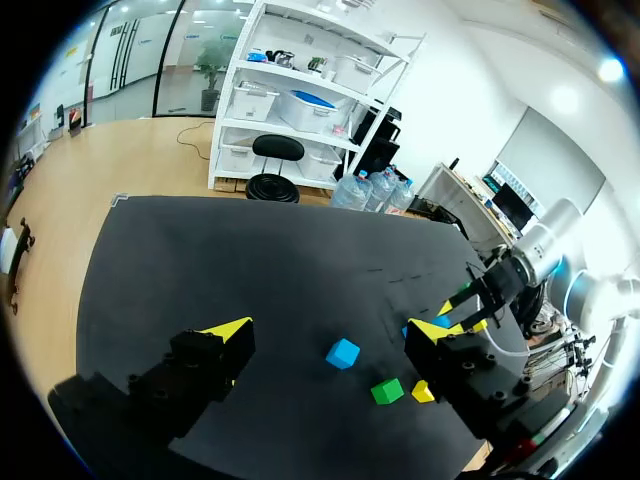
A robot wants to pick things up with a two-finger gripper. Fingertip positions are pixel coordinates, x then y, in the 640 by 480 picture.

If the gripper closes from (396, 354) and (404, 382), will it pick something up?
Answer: No

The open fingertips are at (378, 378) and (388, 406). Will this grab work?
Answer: Yes

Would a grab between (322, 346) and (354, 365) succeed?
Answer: Yes

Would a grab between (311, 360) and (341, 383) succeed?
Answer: No

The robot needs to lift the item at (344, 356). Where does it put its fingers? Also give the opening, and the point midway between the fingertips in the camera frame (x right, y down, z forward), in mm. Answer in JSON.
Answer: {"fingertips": [[323, 345], [354, 365]], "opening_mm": 54, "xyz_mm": [13, 155, 264]}

